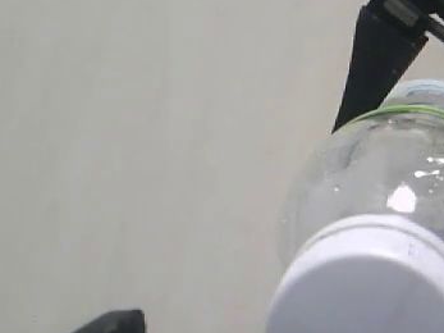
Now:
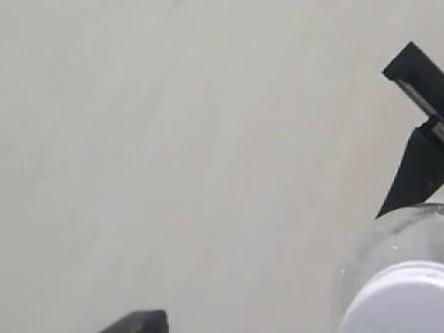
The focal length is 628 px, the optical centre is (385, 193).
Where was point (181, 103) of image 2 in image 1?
[120, 41]
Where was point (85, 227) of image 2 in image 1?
[44, 195]
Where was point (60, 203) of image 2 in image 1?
[13, 173]
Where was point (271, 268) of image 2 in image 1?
[252, 206]
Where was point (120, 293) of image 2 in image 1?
[96, 259]
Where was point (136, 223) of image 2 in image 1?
[97, 182]
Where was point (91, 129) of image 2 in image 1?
[30, 88]
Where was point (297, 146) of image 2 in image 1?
[257, 68]
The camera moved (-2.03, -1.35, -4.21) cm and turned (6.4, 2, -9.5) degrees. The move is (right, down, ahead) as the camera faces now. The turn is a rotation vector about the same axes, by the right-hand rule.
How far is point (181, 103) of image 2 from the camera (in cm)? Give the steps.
In image 1: (120, 41)
Lens distortion: small
Corrected for the turn = (120, 41) rotated by (-6.4, -2, 9.5) degrees = (124, 69)
Parallax in x = 124 - 181 = -57 px
Pixels from centre = 124 - 385 = -261 px
Depth = (focal length * move right - pixels from centre * move ahead) / parallax = (628 * (-2.03) - (-261) * (-4.21)) / (-57) = (-1274.84 - 1098.81) / (-57) = -2373.65 / (-57) = 41.6 cm
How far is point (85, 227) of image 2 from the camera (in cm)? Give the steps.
In image 1: (44, 195)
Lens distortion: small
Corrected for the turn = (44, 195) rotated by (-6.4, -2, 9.5) degrees = (13, 206)
Parallax in x = 13 - 85 = -72 px
Pixels from centre = 13 - 385 = -372 px
Depth = (focal length * move right - pixels from centre * move ahead) / parallax = (628 * (-2.03) - (-372) * (-4.21)) / (-72) = (-1274.84 - 1566.12) / (-72) = -2840.96 / (-72) = 39.5 cm
